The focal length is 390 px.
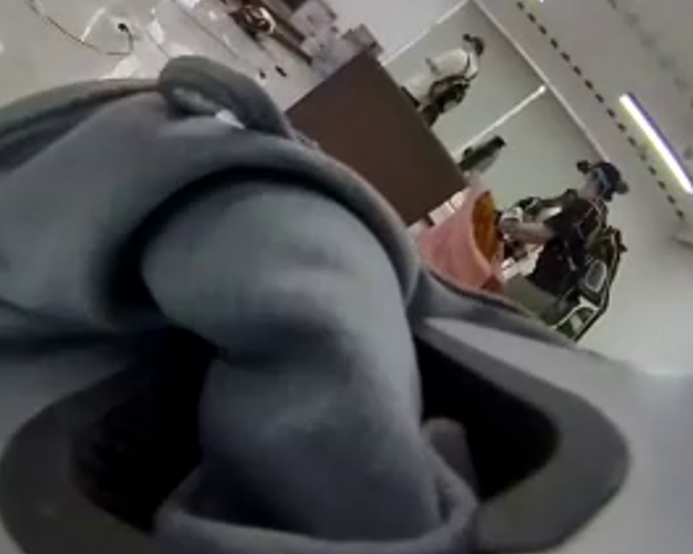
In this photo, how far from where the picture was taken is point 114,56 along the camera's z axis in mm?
1128

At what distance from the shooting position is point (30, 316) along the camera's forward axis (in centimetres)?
7.4

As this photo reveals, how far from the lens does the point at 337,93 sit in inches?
37.98

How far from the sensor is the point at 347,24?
463.9 cm

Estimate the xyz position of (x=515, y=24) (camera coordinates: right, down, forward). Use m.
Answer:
(2.373, -3.149, 4.348)

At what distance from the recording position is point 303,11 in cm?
452.1

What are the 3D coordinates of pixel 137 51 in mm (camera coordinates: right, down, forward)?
(-854, -868, 1280)

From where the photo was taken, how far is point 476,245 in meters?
2.209

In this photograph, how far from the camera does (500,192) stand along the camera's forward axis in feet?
16.897

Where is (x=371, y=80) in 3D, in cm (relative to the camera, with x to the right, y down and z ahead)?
(7.4, -49.8, 93.2)

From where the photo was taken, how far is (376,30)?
4593 mm

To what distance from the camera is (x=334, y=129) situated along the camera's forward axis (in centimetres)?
99.2
